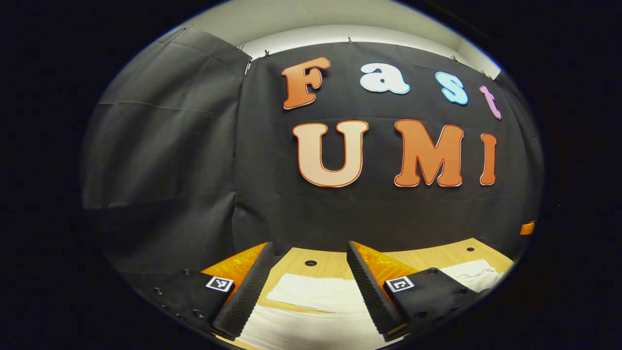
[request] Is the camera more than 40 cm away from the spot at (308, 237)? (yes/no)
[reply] Yes.
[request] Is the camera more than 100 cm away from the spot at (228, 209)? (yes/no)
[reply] No.
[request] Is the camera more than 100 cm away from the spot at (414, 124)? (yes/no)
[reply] No.
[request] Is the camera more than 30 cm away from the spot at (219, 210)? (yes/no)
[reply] Yes.
